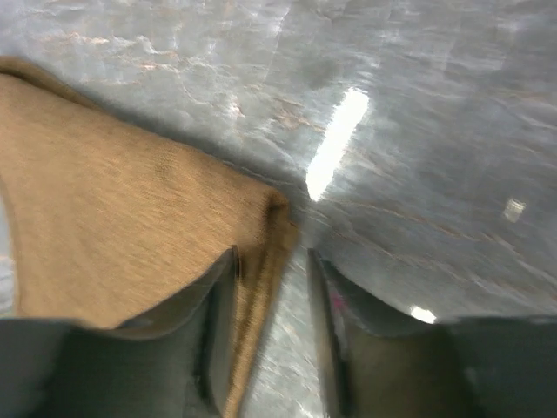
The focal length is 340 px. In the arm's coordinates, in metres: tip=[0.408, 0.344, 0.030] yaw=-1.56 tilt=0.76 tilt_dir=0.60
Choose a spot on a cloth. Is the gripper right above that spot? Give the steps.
Cloth: pixel (123, 212)
Spot straight below the gripper: (279, 252)
Gap right in the image ≈ -0.104 m
Gap up in the image ≈ 0.006 m
Image right, in the arm's axes = (cos(yaw), sin(yaw)) = (cos(-1.56), sin(-1.56)) = (0.011, -1.000)
Image up, in the arm's axes = (-sin(yaw), cos(yaw)) = (1.000, 0.011)
Move = gap right × image right + gap up × image up = -0.104 × (0.011, -1.000) + 0.006 × (1.000, 0.011) = (0.005, 0.104) m
Goal = tip + move = (0.408, 0.344) + (0.005, 0.104) = (0.413, 0.448) m
Distance to move = √(0.005² + 0.104²) = 0.104 m
Lined up (within 0.02 m)? 0.104 ≥ 0.02, so no
